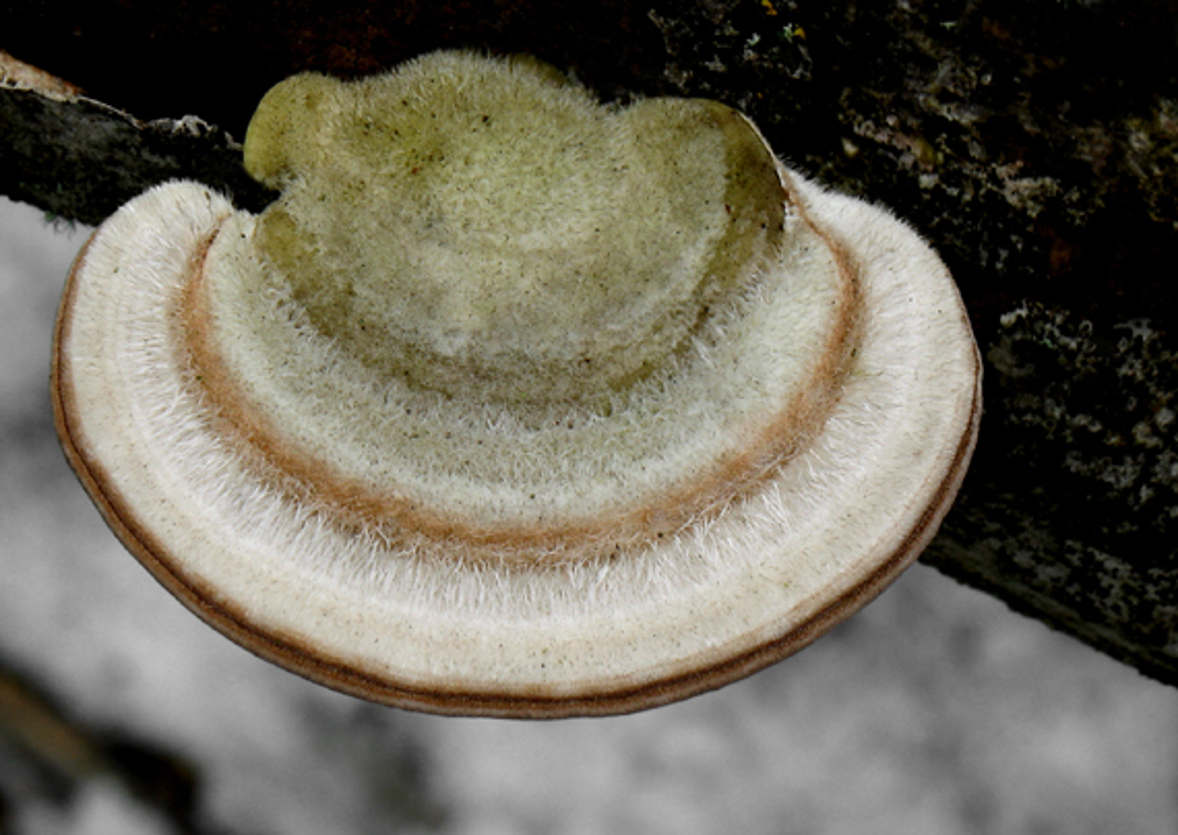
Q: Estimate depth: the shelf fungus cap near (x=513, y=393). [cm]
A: Roughly 8.4 centimetres
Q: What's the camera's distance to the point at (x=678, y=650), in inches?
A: Roughly 3.0 inches
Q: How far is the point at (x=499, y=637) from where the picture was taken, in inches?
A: Roughly 3.1 inches
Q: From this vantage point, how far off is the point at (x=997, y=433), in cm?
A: Roughly 9.7 centimetres
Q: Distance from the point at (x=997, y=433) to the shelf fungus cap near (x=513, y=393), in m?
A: Roughly 0.045 metres
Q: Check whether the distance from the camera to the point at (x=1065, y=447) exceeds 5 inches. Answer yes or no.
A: No
